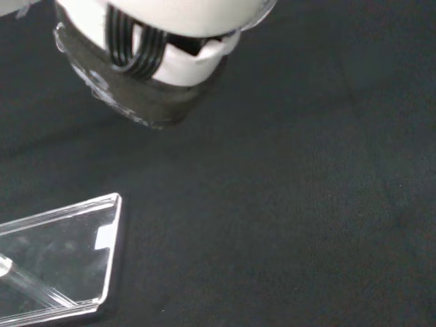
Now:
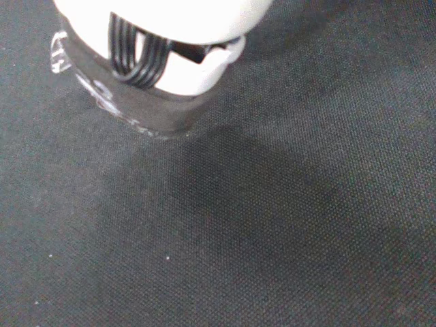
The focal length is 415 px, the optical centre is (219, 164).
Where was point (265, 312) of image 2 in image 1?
out of view
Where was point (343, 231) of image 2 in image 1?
out of view
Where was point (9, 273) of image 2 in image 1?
out of view
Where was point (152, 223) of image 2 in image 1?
out of view
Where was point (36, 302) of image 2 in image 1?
out of view
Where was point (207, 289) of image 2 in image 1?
out of view
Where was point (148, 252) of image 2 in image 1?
out of view
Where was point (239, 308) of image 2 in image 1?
out of view
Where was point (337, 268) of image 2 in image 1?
out of view
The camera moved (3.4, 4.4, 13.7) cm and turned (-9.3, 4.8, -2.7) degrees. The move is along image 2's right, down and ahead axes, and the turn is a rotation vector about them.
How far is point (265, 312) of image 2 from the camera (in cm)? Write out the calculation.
In image 1: out of view, so can't triangulate
Estimated depth ≈ 10.1 cm
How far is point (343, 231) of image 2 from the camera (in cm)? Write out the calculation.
In image 1: out of view, so can't triangulate
Estimated depth ≈ 10.6 cm
